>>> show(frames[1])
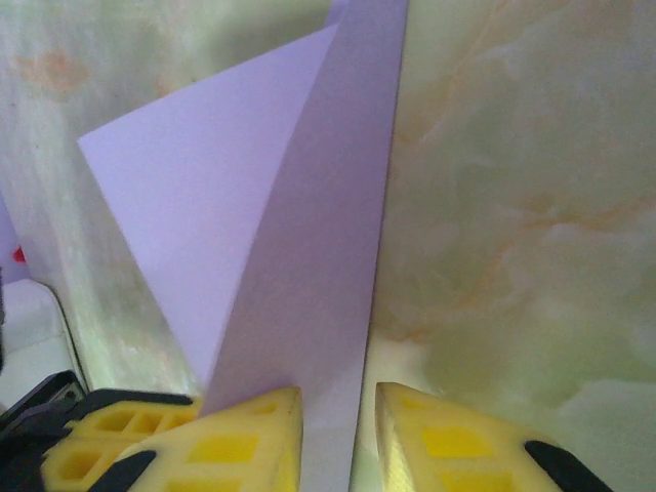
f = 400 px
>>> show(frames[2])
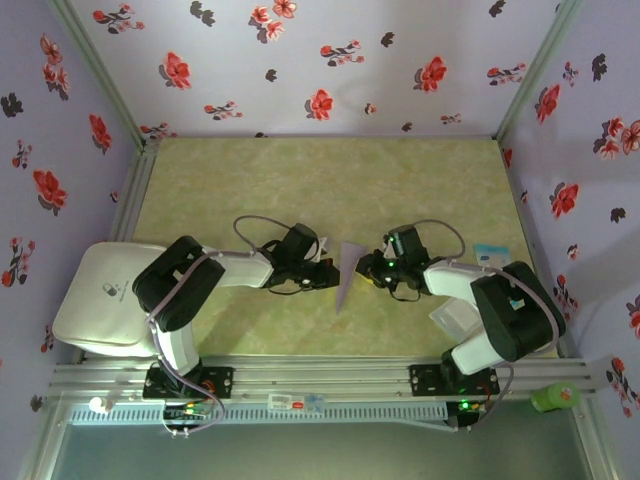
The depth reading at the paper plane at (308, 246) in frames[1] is 4 inches.
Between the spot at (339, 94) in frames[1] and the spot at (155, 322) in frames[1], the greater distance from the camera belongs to the spot at (155, 322) in frames[1].
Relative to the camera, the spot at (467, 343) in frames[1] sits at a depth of 3 inches.
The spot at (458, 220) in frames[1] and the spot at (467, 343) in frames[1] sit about 1 inch from each other.
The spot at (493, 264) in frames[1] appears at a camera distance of 3 inches.
